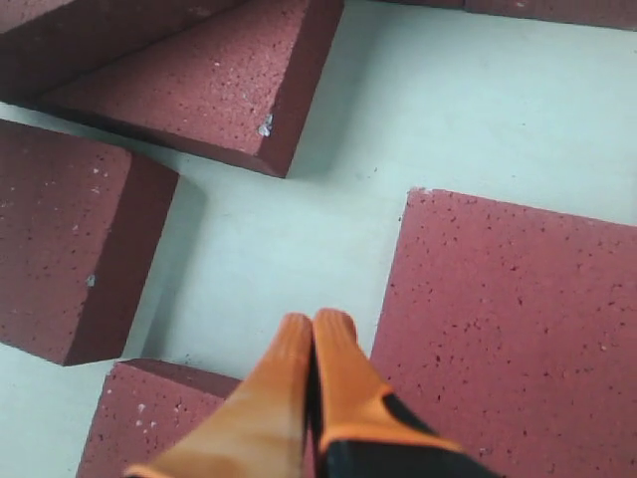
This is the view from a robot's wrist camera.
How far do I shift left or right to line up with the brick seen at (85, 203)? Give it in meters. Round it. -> It's 0.13 m to the left.
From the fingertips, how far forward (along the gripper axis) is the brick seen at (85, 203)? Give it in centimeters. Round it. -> About 16 cm along the axis.
